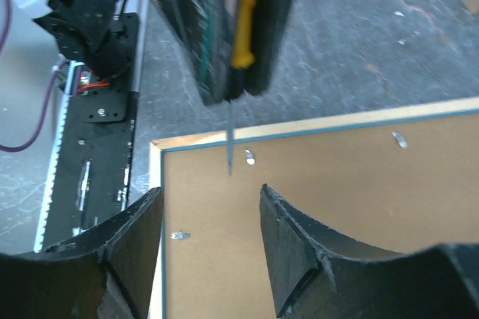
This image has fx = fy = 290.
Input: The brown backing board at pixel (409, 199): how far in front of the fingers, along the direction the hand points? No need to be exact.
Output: About 89 millimetres
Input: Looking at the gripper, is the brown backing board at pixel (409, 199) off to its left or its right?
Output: Right
